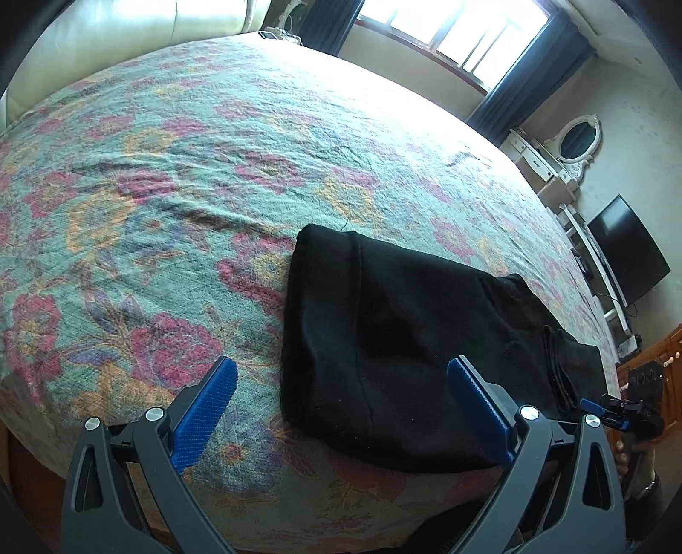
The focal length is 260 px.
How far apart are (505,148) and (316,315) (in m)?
3.668

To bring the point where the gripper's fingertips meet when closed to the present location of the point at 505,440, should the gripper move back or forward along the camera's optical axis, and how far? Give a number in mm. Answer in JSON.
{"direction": "back", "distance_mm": 72}

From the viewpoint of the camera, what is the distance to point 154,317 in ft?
0.441

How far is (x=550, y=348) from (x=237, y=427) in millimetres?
399

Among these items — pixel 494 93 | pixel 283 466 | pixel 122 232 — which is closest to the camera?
pixel 283 466

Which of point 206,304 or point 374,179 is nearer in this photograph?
point 206,304

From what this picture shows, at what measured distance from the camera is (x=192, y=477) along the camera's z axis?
97 mm

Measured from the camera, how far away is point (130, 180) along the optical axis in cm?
17.6

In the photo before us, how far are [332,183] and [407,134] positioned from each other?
1.308ft

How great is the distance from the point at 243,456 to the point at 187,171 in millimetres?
254

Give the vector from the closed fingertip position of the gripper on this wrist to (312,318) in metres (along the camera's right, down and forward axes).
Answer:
(-0.018, -0.014, 0.034)

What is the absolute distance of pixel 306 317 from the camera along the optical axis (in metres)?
0.164

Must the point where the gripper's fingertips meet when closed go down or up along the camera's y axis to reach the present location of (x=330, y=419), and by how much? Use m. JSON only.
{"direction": "down", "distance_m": 0.035}

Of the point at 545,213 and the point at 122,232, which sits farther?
the point at 545,213

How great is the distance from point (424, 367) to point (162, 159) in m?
0.321

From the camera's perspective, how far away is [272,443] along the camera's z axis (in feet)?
0.422

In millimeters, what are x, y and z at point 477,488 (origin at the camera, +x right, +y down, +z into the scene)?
(125, 186, 161)

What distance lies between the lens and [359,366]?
0.162 meters

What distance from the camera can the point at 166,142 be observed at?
0.223 metres

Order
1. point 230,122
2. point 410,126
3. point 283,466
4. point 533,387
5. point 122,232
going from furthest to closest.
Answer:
1. point 410,126
2. point 230,122
3. point 533,387
4. point 122,232
5. point 283,466

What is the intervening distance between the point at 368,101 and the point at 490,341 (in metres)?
0.695

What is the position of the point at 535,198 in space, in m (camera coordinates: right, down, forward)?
(1.055, -0.474, 1.073)

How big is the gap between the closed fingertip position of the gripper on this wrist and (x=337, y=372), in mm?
23

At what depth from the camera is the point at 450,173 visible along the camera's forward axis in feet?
1.697

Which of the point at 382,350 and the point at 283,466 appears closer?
the point at 283,466

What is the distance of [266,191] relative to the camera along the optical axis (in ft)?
0.800

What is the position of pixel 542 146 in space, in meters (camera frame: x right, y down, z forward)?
(2.535, -1.754, 2.197)
